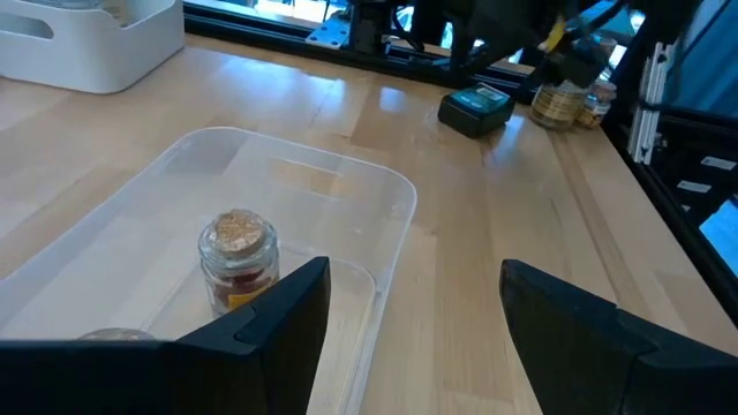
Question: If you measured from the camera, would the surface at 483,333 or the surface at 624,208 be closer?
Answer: The surface at 483,333.

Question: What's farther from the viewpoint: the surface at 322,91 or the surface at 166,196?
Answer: The surface at 322,91.

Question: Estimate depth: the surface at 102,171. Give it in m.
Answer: 0.298 metres.

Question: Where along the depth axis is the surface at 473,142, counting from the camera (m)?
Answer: 0.425 metres.

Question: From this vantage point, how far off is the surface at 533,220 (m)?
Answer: 0.337 metres.

